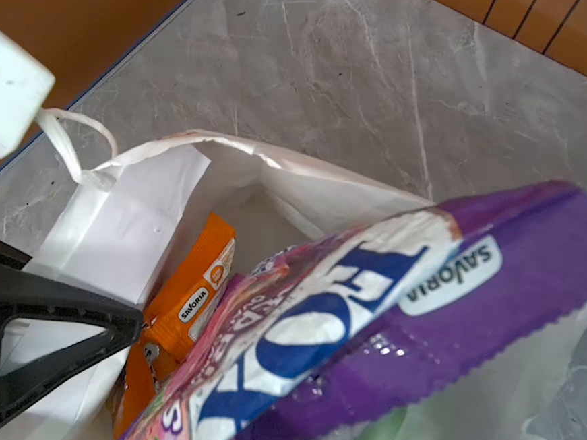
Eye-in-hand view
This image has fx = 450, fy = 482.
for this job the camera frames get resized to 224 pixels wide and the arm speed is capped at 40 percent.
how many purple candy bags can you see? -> there's one purple candy bag.
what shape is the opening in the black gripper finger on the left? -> roughly triangular
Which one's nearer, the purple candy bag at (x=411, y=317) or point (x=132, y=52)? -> the purple candy bag at (x=411, y=317)
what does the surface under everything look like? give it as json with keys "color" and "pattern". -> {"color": "grey", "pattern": "marbled with pale veins"}
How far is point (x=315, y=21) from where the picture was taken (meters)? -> 0.594 m
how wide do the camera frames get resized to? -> they get resized to 224 pixels wide.
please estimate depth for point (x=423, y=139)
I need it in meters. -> 0.525 m
